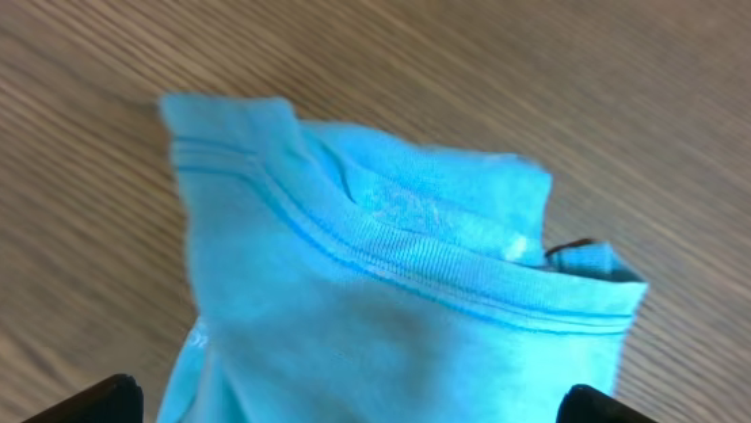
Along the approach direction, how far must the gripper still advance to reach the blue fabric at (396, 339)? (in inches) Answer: 3
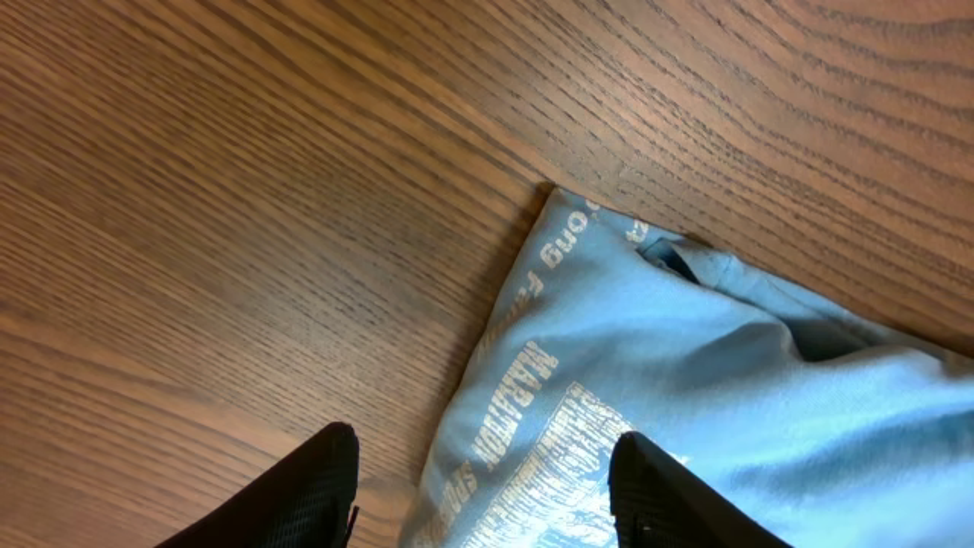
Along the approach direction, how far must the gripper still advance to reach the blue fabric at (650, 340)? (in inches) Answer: 4
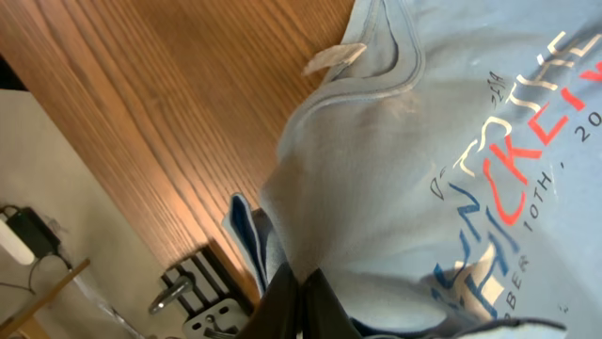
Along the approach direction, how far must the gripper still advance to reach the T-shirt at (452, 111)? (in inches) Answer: 8
